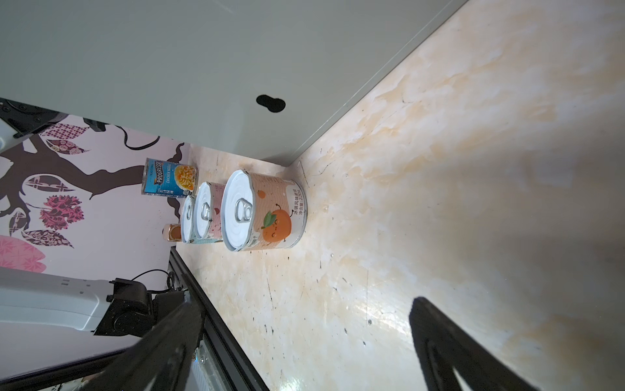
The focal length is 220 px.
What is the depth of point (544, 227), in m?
0.100
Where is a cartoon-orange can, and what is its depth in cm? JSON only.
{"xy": [263, 202], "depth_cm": 19.5}
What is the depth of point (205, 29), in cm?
11.8
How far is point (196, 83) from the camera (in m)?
0.145
